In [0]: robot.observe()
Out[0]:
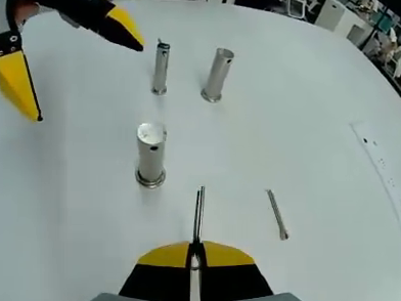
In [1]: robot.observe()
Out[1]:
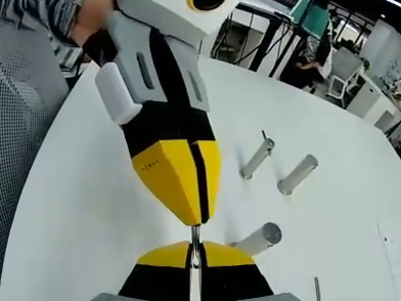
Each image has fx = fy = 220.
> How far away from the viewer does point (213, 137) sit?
0.140 metres.
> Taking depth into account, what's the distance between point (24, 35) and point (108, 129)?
0.173 metres.
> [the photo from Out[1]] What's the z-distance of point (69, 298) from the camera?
0.121 metres.
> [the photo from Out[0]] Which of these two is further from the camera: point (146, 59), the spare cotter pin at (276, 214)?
Point (146, 59).
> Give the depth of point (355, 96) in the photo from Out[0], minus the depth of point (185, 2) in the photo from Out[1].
0.283 metres.
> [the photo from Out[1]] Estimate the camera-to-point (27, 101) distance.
0.194 metres.
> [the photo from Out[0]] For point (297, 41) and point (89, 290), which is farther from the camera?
Point (297, 41).
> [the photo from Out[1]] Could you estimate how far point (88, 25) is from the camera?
0.131 metres.
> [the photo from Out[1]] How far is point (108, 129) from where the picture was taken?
0.254 metres.
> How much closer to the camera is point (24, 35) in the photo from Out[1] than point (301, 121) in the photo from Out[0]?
0.113 metres.
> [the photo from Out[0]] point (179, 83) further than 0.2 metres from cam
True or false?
True.
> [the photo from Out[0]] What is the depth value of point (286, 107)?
0.289 metres.
